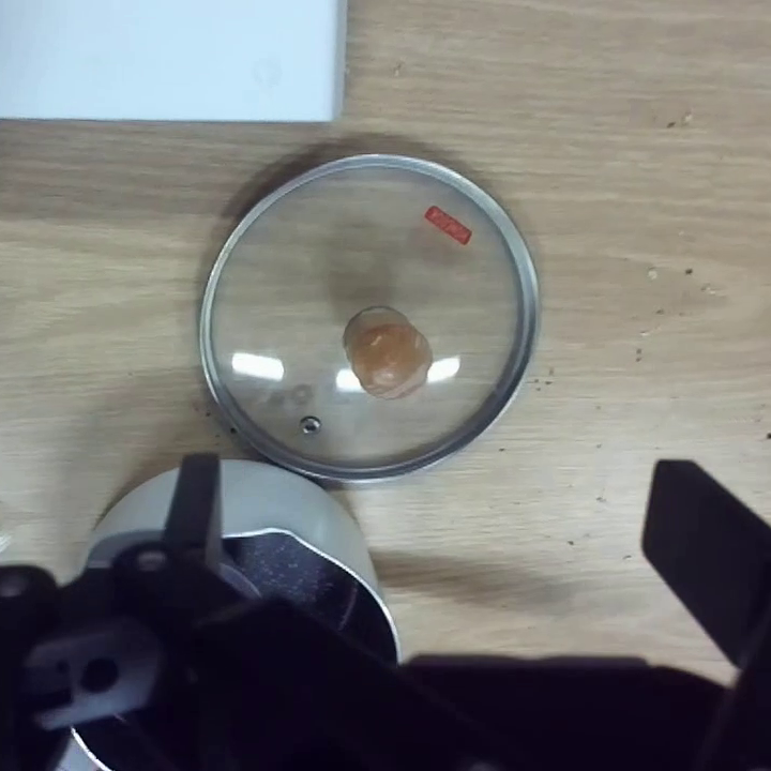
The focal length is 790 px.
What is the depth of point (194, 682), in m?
0.10
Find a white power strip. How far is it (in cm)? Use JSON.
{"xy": [95, 60], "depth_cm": 29.2}
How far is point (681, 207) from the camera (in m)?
0.40
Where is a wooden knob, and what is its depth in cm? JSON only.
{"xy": [386, 344], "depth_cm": 33.4}
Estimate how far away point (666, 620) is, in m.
0.49
